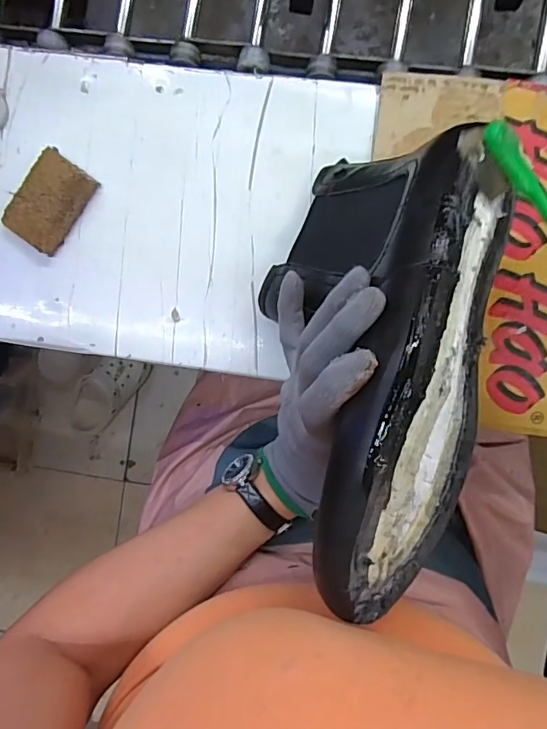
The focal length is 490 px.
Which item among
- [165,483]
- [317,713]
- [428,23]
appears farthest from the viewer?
[428,23]

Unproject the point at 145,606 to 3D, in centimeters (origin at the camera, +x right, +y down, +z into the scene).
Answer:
(-8.1, 15.2, 30.9)

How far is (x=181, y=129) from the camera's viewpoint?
38.0cm

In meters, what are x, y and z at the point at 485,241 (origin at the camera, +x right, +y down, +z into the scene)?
(0.111, -0.065, 0.267)

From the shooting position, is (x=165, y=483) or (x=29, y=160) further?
(x=165, y=483)

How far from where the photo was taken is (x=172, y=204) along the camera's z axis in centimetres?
38.2

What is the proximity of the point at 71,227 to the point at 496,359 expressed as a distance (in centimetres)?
34.1

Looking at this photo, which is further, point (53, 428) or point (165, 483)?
point (53, 428)

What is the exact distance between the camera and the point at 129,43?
411 millimetres

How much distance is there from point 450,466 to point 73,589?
0.791 ft

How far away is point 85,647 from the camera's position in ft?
0.961

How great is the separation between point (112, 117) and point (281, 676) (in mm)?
391

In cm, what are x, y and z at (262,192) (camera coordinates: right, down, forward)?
(-0.9, -13.5, 38.1)

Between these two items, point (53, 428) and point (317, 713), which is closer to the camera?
point (317, 713)

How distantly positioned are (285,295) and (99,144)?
0.697ft

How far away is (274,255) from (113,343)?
0.479ft

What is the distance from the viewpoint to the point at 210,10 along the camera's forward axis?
0.577 m

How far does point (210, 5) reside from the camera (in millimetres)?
580

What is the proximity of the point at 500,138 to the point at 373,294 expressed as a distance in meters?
0.103

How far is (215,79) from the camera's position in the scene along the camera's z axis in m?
0.379

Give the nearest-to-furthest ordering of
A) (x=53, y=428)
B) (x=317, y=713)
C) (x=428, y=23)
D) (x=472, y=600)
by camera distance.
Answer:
(x=317, y=713), (x=472, y=600), (x=428, y=23), (x=53, y=428)

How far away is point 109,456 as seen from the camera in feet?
4.043

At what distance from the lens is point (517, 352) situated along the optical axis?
1.240 ft
